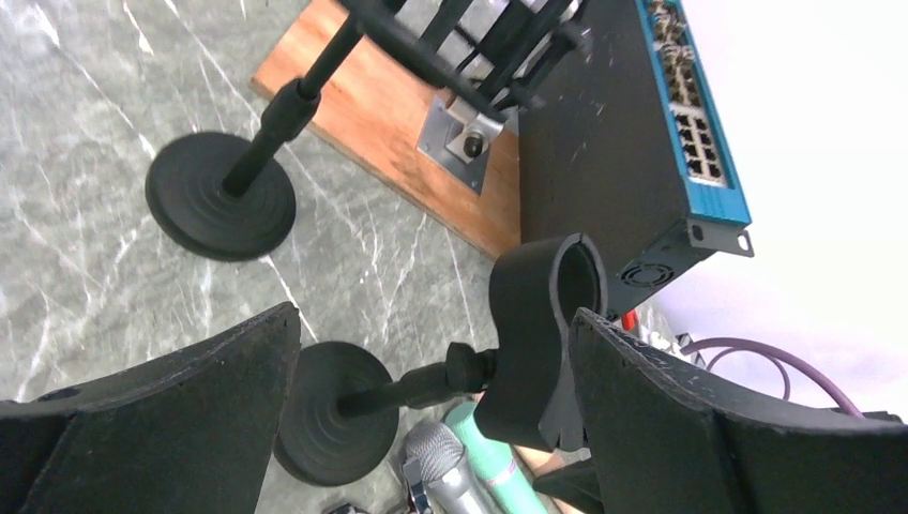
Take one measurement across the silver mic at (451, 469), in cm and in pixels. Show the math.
True size ≈ 3.9 cm
Opposite edges: (425, 487), (467, 460)
Size in the image = √((467 − 425)² + (487 − 460)²) = 50 px
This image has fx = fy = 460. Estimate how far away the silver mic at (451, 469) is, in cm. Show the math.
Distance from the camera = focal length × true size / size in the image = 460 × 3.9 / 50 = 35.9 cm
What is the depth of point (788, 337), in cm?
73.9
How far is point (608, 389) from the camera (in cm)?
11.1
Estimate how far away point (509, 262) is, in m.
0.222
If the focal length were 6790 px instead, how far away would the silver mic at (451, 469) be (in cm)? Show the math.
Distance from the camera = focal length × true size / size in the image = 6790 × 3.9 / 50 = 529.6 cm
